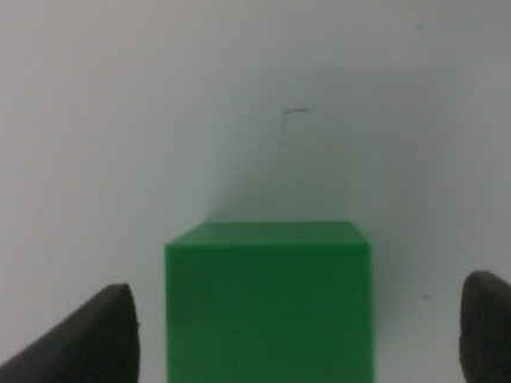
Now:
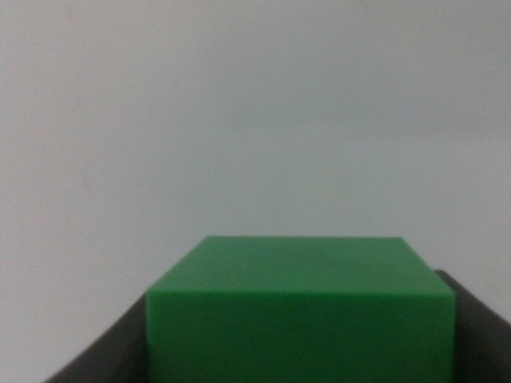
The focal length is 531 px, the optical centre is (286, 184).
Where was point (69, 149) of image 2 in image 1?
out of view
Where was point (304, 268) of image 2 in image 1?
moved
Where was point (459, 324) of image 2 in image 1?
on the gripper
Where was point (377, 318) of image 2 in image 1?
moved
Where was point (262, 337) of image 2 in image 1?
moved
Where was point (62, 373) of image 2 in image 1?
on the gripper
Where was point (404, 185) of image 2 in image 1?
out of view
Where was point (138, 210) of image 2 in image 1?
out of view
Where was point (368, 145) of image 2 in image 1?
out of view
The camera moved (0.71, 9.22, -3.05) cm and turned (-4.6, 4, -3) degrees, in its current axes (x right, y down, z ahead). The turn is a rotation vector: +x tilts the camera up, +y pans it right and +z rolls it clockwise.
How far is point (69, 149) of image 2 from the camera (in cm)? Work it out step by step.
Same point in image 1: out of view, so can't triangulate
Estimated depth ≈ 21.2 cm
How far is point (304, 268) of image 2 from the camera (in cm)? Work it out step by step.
Same point in image 1: it moved, so can't triangulate
Estimated depth ≈ 11.9 cm
